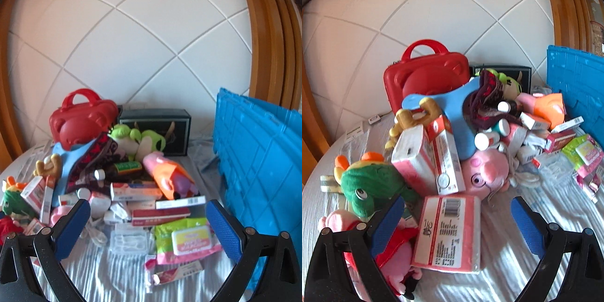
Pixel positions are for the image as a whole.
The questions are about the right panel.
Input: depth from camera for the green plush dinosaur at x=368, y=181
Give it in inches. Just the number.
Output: 7.1
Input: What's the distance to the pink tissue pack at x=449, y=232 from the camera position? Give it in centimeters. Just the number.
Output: 16.4
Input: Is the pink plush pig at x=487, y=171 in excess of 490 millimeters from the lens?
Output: Nope
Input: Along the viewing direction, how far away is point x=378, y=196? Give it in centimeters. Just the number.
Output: 18.7
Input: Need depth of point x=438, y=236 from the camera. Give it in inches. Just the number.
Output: 6.3
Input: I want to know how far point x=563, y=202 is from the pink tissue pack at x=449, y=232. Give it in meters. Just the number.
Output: 0.230
